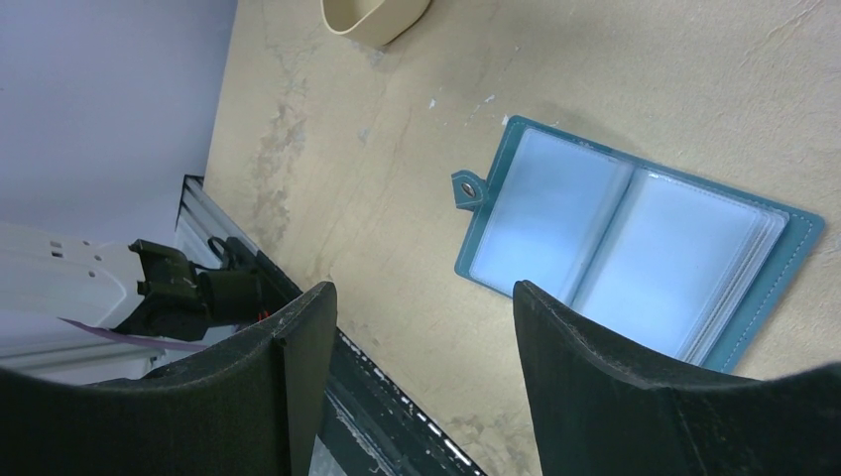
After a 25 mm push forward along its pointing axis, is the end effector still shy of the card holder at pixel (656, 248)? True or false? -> True
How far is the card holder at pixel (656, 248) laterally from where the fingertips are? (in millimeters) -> Right 118 mm
